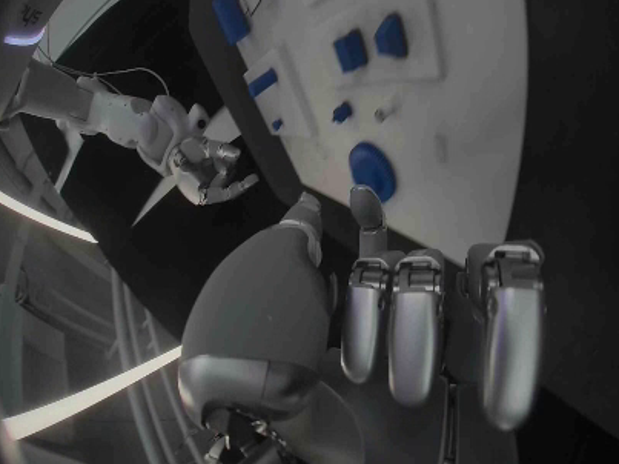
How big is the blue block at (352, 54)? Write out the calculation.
Real span ~ 1.9 cm
Edge pixels: (346, 35), (356, 67)
Apparent span = sqrt((356 - 346)**2 + (67 - 35)**2) = 34 px
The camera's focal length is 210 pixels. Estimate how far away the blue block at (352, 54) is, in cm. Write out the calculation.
Depth = focal length * real span / apparent span = 210 * 1.9 / 34 = 11.7 cm
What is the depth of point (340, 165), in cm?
25.4
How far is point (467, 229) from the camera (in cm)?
15.6
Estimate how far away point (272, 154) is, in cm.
45.9
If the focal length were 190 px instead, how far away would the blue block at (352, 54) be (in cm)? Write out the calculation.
Depth = focal length * real span / apparent span = 190 * 1.9 / 34 = 10.6 cm
